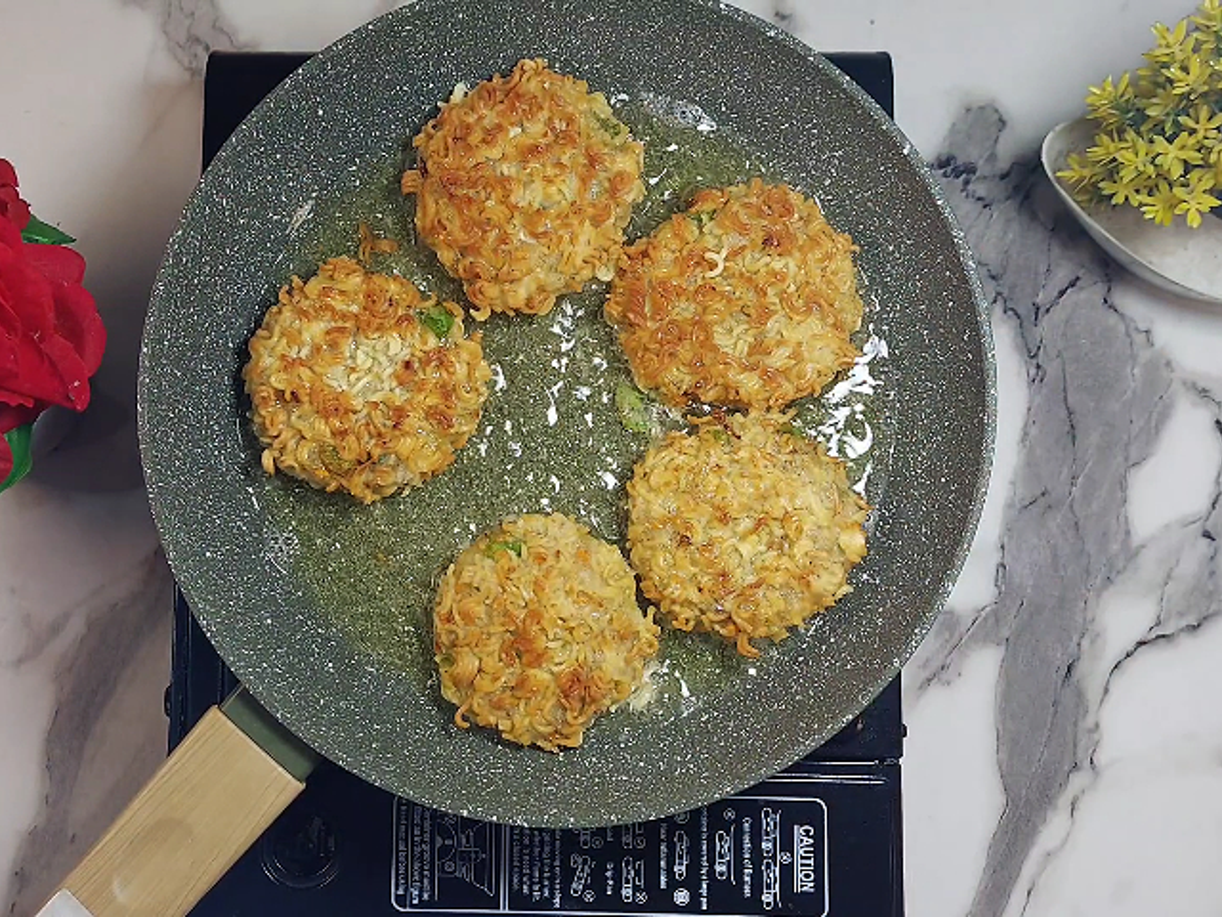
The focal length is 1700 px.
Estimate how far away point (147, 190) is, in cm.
64.5
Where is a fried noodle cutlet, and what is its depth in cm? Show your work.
Pixel: (526, 188)
Edges: (499, 312), (550, 69)
Span in pixels = sqrt((550 - 499)^2 + (312 - 69)^2) = 248 px
True span: about 8.6 cm
Distance = focal length * true span / span in pixels = 1700 * 8.6 / 248 = 59.0 cm
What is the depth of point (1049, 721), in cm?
65.0
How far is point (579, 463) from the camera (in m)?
0.621
